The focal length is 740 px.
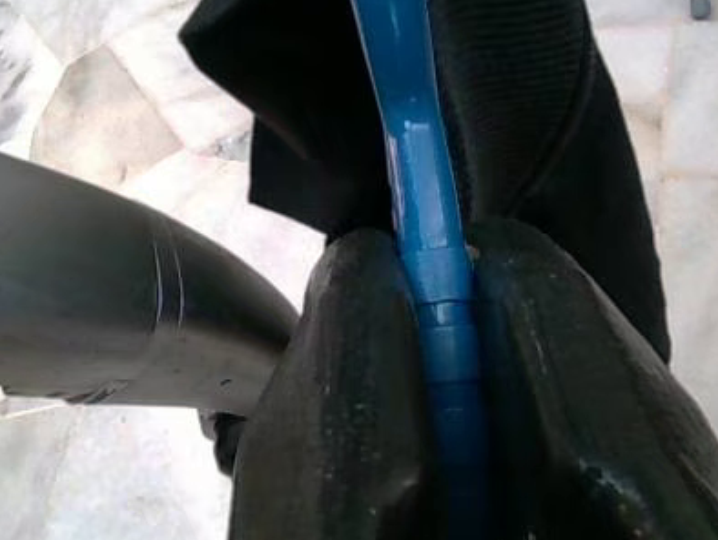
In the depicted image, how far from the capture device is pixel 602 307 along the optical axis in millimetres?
70

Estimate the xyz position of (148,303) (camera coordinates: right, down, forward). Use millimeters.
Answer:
(-86, 14, 301)

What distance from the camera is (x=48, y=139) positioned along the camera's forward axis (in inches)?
44.18

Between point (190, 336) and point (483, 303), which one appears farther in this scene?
point (190, 336)

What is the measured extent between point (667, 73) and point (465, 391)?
0.933 meters

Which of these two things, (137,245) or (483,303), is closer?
(483,303)

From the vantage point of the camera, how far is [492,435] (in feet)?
0.239

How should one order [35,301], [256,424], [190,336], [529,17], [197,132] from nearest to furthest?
1. [256,424]
2. [529,17]
3. [35,301]
4. [190,336]
5. [197,132]

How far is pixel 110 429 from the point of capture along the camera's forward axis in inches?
34.53

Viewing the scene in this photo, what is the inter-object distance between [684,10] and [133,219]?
2.847 ft

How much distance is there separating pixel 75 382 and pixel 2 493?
70.1 cm

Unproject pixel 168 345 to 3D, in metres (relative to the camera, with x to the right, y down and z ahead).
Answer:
(-0.082, 0.033, 0.317)

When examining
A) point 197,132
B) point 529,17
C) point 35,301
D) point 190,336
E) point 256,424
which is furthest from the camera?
point 197,132

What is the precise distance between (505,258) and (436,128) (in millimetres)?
21

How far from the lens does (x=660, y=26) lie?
93.8 cm

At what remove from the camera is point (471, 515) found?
74 millimetres

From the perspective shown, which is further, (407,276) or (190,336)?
(190,336)

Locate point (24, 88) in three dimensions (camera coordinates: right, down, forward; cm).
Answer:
(-54.5, -29.5, 121.5)

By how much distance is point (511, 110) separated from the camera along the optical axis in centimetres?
11.4

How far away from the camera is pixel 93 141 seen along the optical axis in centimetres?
109.1

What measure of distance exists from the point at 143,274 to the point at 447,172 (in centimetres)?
23.1

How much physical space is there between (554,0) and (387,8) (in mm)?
30

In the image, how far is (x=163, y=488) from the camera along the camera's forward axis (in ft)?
2.701
